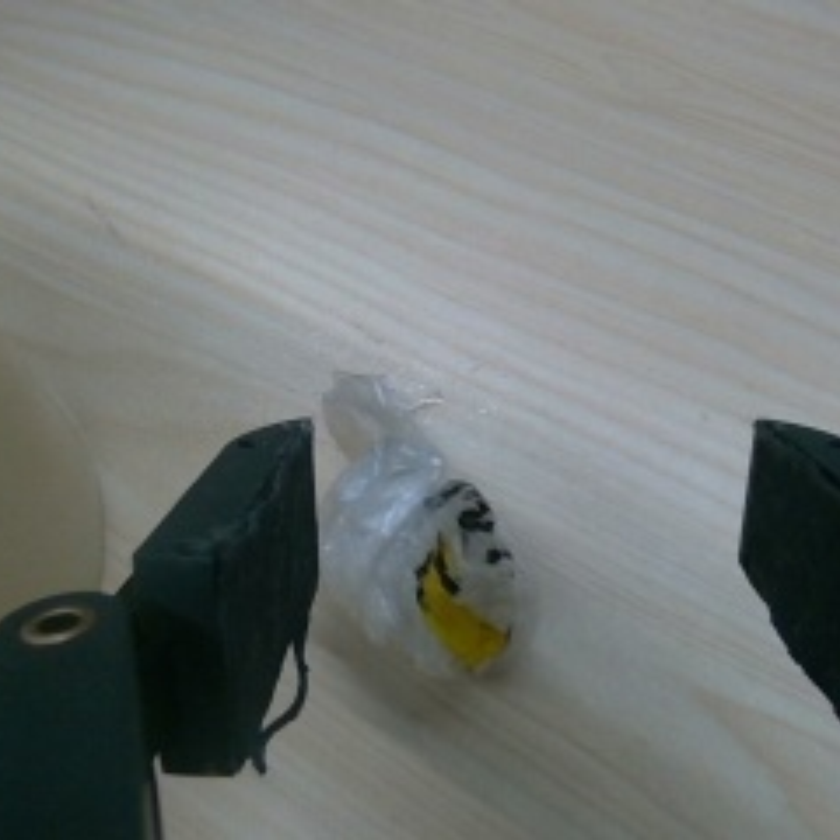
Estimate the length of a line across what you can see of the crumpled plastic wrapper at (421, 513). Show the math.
Real span ≈ 4.9 cm
Edges: (421, 425), (421, 666)
Span in the image = 666 - 425 = 241 px
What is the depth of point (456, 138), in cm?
23.3
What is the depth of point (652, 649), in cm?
16.1
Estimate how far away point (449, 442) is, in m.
0.184
